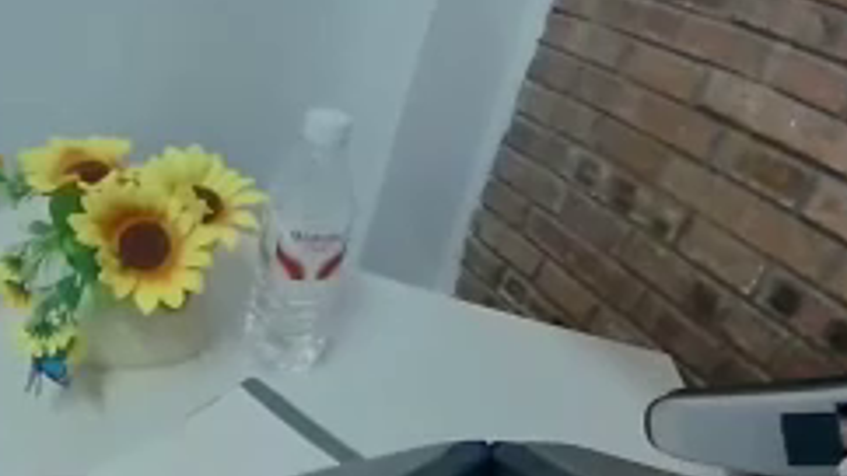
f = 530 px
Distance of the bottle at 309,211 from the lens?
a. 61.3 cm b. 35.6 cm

b.

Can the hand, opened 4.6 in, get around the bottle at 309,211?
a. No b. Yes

b.

